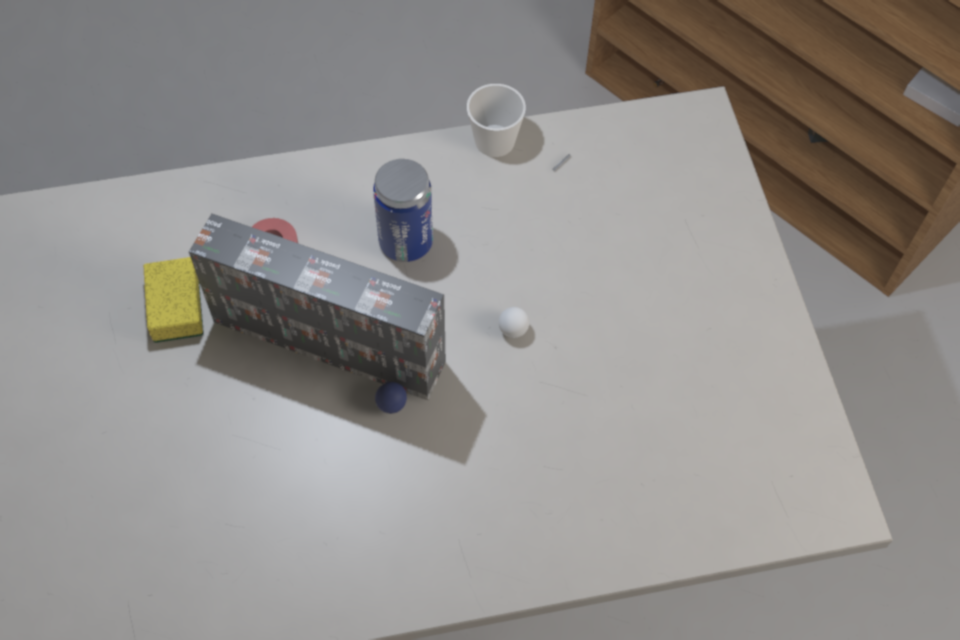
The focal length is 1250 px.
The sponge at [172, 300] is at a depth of 1.6 metres.
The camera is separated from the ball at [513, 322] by 1.6 metres.
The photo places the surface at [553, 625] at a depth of 2.3 metres.
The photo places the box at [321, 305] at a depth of 1.5 metres.
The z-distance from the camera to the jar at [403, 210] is 1.6 metres.
